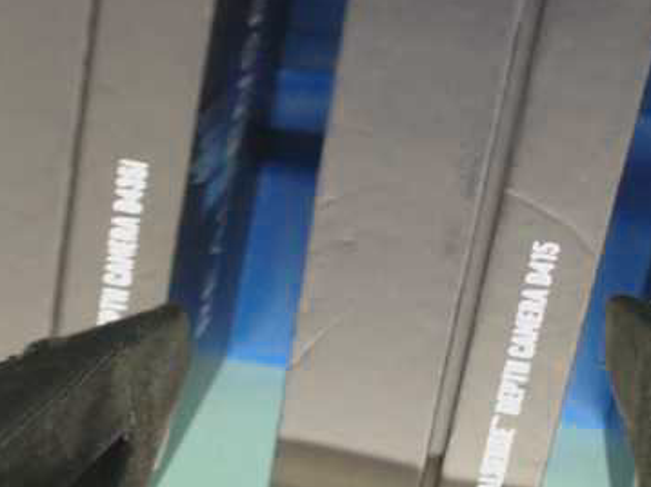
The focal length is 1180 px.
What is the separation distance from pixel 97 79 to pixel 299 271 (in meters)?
0.12

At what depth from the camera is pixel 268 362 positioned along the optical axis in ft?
1.10

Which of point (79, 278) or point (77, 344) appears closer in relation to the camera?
point (77, 344)

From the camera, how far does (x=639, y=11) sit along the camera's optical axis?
20.1 centimetres

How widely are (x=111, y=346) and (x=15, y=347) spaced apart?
0.11m

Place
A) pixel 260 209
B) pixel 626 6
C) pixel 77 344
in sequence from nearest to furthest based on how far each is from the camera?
pixel 77 344
pixel 626 6
pixel 260 209

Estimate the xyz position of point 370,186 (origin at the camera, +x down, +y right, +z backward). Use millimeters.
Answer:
(-11, 8, -219)

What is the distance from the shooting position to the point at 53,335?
0.783 ft

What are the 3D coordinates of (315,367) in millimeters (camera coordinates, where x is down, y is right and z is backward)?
(25, -2, -234)

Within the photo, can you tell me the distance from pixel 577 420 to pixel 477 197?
0.493 ft

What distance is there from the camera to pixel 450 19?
0.677ft

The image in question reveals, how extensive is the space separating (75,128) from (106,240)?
2.2cm

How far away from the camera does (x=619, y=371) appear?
155mm

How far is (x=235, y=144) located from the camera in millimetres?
271

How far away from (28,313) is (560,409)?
10.7 cm

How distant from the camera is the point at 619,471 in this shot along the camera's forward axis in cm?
29.9

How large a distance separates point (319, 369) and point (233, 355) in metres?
0.10

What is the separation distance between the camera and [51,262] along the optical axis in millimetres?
233

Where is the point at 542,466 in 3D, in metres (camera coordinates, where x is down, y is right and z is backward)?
(0.045, 0.044, -0.235)

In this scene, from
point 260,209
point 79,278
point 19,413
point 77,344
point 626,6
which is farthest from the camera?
point 260,209

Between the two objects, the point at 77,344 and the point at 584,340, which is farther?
the point at 584,340

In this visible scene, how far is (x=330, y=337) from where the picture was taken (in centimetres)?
23.1
